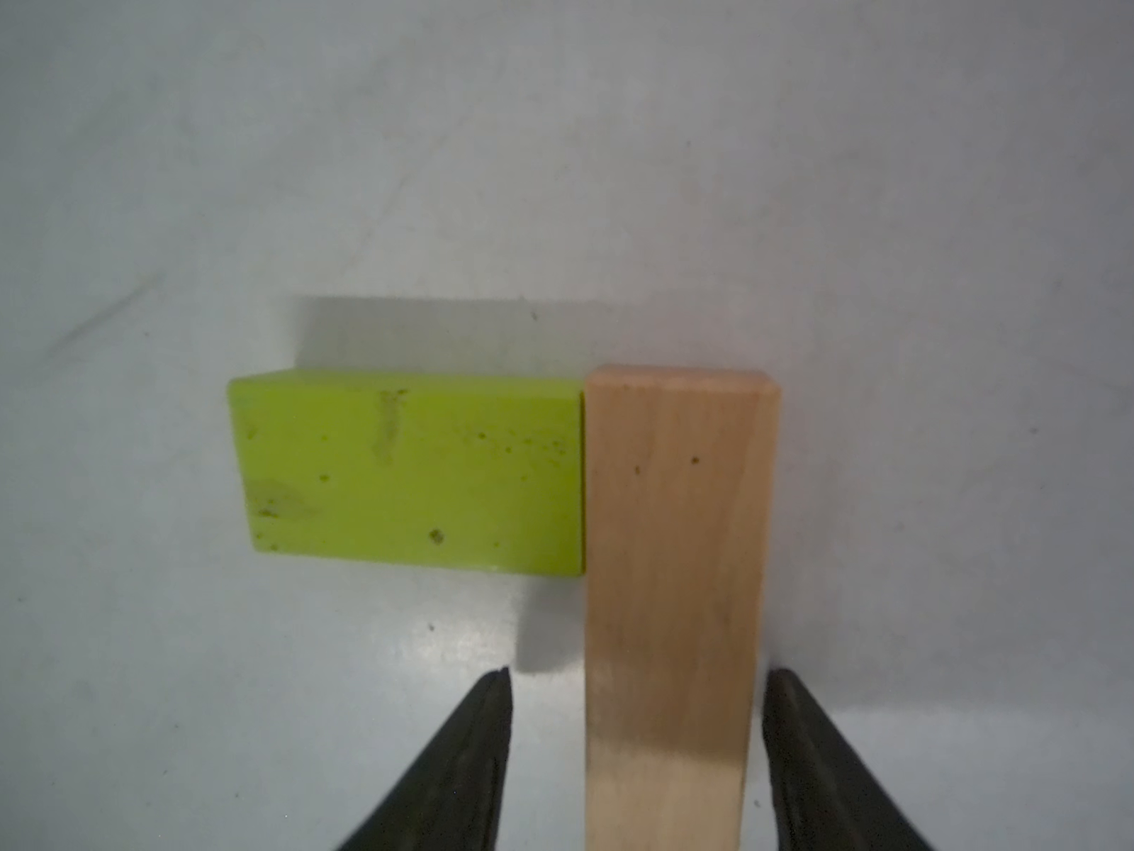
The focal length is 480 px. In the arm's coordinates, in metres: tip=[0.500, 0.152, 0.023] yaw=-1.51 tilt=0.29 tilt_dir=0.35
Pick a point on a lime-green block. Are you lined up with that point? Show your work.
Lime-green block: pixel (409, 471)
Going straight down, the gripper lands at: (640, 696)
Gap right in the image ≈ -0.037 m
Gap up in the image ≈ 0.045 m
Image right, in the arm's axes = (cos(yaw), sin(yaw)) = (cos(-1.51), sin(-1.51)) = (0.061, -0.998)
Image up, in the arm's axes = (-sin(yaw), cos(yaw)) = (0.998, 0.061)
Move = gap right · image right + gap up · image up = -0.037 · (0.061, -0.998) + 0.045 · (0.998, 0.061) = (0.043, 0.040) m
Target = tip + move = (0.500, 0.152) + (0.043, 0.040) = (0.543, 0.192) m
Distance to move = √(0.043² + 0.040²) = 0.059 m
Lined up (within 0.02 m)? 0.059 ≥ 0.02, so no
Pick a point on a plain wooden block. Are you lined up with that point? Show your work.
Plain wooden block: pixel (675, 590)
Going straight down, the gripper lands at: (640, 696)
Gap right in the image ≈ 0.006 m
Gap up in the image ≈ 0.029 m
Image right, in the arm's axes = (cos(yaw), sin(yaw)) = (cos(-1.51), sin(-1.51)) = (0.061, -0.998)
Image up, in the arm's axes = (-sin(yaw), cos(yaw)) = (0.998, 0.061)
Move = gap right · image right + gap up · image up = 0.006 · (0.061, -0.998) + 0.029 · (0.998, 0.061) = (0.029, -0.004) m
Target = tip + move = (0.500, 0.152) + (0.029, -0.004) = (0.529, 0.148) m
Distance to move = √(0.029² + (-0.004)²) = 0.029 m
Lined up (within 0.02 m)? 0.029 ≥ 0.02, so no
